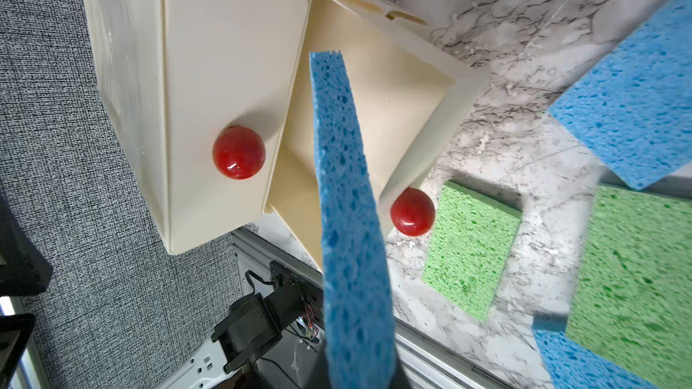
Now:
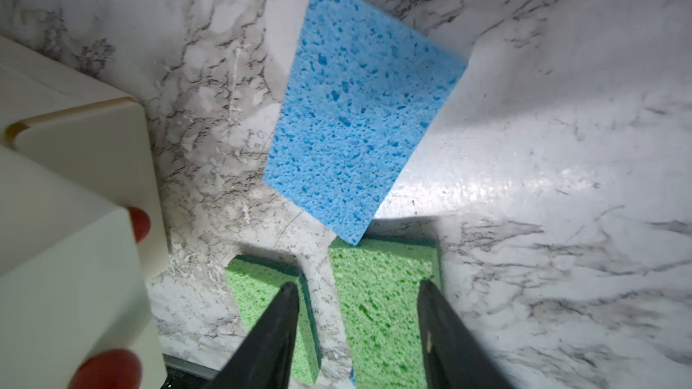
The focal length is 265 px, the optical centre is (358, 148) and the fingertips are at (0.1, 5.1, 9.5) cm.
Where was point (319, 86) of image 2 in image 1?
out of view
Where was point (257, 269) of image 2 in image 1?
[477, 195]
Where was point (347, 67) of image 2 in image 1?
out of view
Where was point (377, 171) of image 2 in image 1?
out of view
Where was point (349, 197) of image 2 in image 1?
[662, 139]
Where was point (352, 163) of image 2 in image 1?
[689, 105]
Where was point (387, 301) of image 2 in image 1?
[663, 252]
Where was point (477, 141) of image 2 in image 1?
out of view
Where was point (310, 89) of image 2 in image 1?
[676, 27]
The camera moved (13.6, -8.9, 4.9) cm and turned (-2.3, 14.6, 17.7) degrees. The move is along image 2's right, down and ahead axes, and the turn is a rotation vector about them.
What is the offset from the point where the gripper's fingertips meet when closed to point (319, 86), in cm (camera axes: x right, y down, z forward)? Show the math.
Same point in image 1: out of view, so can't triangulate
Depth by eye ≈ 13.4 cm
Right of the camera ≈ -2.0 cm
Down from the camera ≈ -2.9 cm
Offset = (right, down, depth) − fingertips = (-2.0, -2.9, 13.4) − (0.1, 5.1, 9.5) = (-2.1, -8.0, 3.9) cm
Would the fingertips close on that exact spot? no
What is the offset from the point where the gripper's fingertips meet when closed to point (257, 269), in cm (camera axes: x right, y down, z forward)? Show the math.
Same point in image 1: (477, 195)
Lens distortion: small
Without the rotation = (477, 195) rotated by (2.3, -14.6, -17.7) degrees = (410, 156)
Disparity in x = 410 − 257 = 153 px
Pixels from centre = 410 − 358 = 52 px
Depth = (focal length × move right − pixels from centre × move ahead) / disparity = (265 × 13.6 − 52 × 4.9) / 153 = (3604 − 254.8) / 153 = 3349.2 / 153 = 21.9 cm
Right of the camera ≈ -8.3 cm
Down from the camera ≈ 9.3 cm
Offset = (right, down, depth) − fingertips = (-8.3, 9.3, 21.9) − (0.1, 5.1, 9.5) = (-8.4, 4.2, 12.4) cm
Would the fingertips close on that exact spot? no
